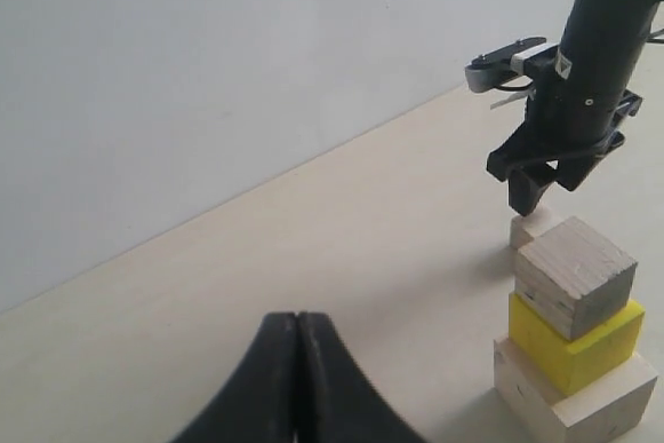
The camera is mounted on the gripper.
* **the wood cube near 574,276 aperture needed:** 6.8 cm.
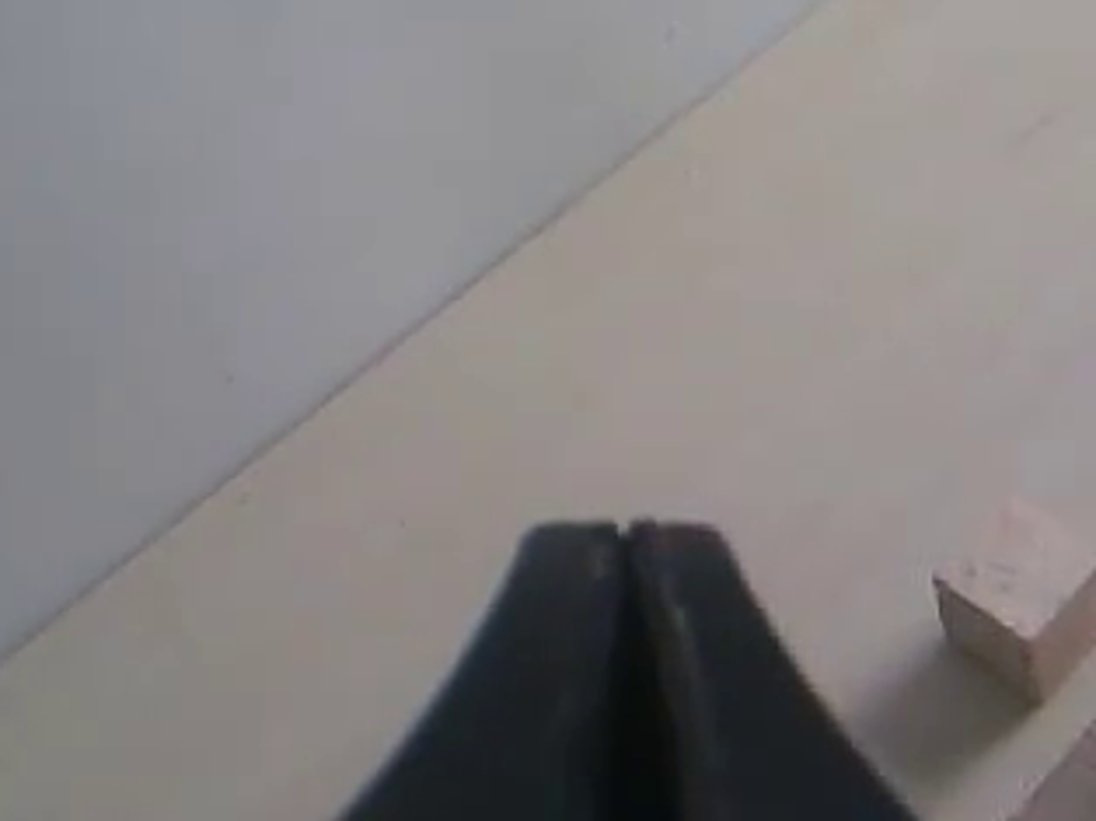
* **the smallest cube near 1027,602 aperture needed:** 4.8 cm.
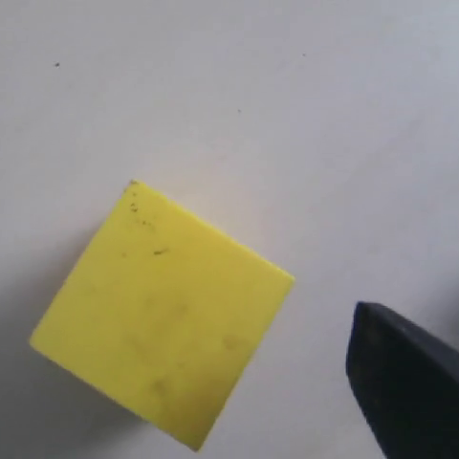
* **the yellow cube near 162,313 aperture needed:** 5.8 cm.
